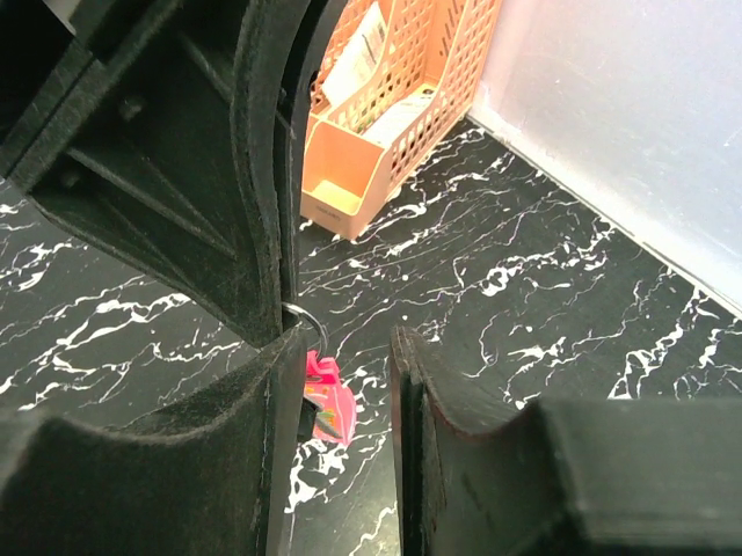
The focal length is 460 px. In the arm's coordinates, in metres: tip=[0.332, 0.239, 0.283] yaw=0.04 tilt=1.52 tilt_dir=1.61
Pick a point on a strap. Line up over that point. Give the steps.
Strap: at (333, 401)
Where the gripper would land: (345, 389)
Offset right in the image: about -0.005 m
Offset up in the image: about -0.006 m
Image right, in the arm's axes = (cos(yaw), sin(yaw)) = (cos(0.04), sin(0.04)) = (0.999, 0.040)
Image up, in the arm's axes = (-sin(yaw), cos(yaw)) = (-0.040, 0.999)
Move = offset right * image right + offset up * image up = -0.005 * (0.999, 0.040) + (-0.006) * (-0.040, 0.999) = (-0.005, -0.006) m
New position = tip + move = (0.332, 0.239) + (-0.005, -0.006) = (0.327, 0.233) m
Distance to move = sqrt((-0.005)^2 + (-0.006)^2) = 0.008 m
Lined up already (within 0.02 m)? 0.008 < 0.02, so yes
